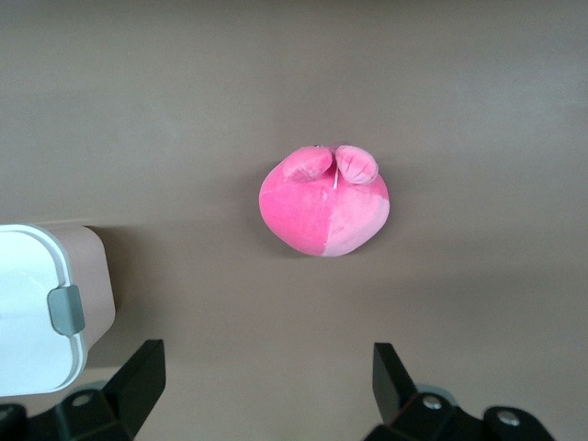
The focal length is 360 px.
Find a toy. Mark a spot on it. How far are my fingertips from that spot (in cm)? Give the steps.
Where the fingertips would meet: at (272, 351), depth ≈ 16.4 cm
Toy: at (324, 201), depth ≈ 44.9 cm
Forward = object depth - fingertip depth = 44.9 - 16.4 = 28.5 cm
Right of the fingertips ≈ 4.7 cm
Down from the fingertips ≈ -8.5 cm
Total distance = √(forward² + right² + down²) = √(28.5² + 4.7² + (-8.5)²) = 30.1 cm
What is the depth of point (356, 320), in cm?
61.8
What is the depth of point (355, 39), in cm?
54.8
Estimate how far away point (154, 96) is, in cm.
56.7
